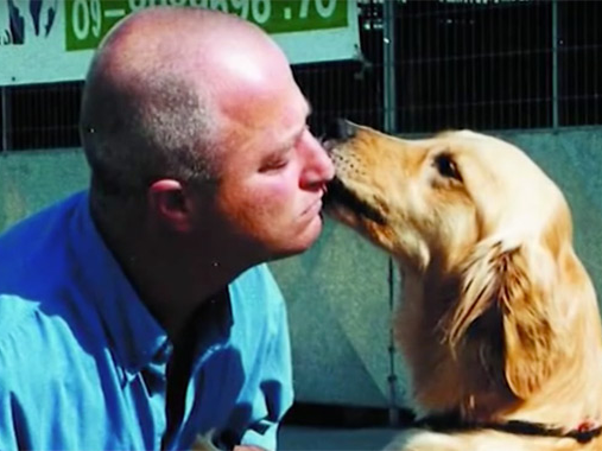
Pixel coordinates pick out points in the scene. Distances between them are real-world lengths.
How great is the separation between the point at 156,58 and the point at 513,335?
8.28 feet

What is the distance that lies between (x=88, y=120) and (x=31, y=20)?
382 inches

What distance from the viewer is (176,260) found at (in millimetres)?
2223

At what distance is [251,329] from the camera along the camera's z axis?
2.56 metres

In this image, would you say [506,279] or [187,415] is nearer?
[187,415]

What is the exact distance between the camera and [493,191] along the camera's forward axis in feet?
15.6

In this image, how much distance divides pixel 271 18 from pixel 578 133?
2.13 metres

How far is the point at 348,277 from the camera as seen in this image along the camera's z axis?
10.3m

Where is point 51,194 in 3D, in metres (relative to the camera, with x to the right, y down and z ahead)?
(-1.77, -0.22, 11.46)

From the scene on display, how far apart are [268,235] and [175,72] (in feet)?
0.96

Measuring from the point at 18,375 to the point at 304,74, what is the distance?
8.45 m

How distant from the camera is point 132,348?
2189mm

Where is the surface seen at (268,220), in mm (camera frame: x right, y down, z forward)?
(-44, -7, 2214)

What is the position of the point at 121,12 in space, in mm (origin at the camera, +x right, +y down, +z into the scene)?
(-1202, -1429, 10812)

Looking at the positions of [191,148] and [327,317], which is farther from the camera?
[327,317]

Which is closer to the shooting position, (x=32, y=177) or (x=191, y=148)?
(x=191, y=148)

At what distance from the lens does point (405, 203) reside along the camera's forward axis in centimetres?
492

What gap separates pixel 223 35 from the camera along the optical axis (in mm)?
2108

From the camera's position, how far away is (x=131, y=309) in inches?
86.3

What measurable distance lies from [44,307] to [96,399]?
14cm

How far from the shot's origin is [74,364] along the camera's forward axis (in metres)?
2.12

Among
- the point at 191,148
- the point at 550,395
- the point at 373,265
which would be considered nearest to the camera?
the point at 191,148

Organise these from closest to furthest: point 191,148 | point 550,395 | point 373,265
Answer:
point 191,148
point 550,395
point 373,265
